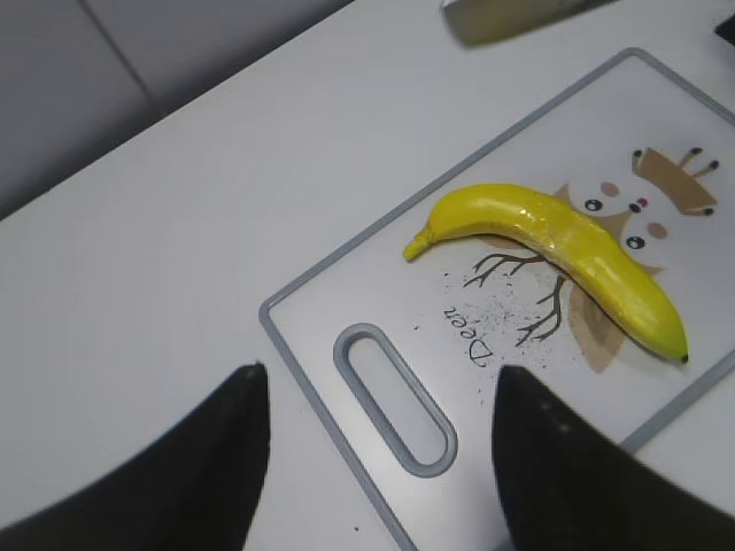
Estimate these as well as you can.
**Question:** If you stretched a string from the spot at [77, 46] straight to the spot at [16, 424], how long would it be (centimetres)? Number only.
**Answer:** 29.8

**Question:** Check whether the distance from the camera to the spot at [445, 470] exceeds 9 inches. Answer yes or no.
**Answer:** Yes

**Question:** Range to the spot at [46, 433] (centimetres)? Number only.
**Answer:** 41.6

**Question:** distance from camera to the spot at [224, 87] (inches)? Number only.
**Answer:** 20.7

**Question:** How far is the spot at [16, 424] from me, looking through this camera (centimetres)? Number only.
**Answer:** 42.4

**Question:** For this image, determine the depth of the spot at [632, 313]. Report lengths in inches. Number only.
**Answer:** 13.4

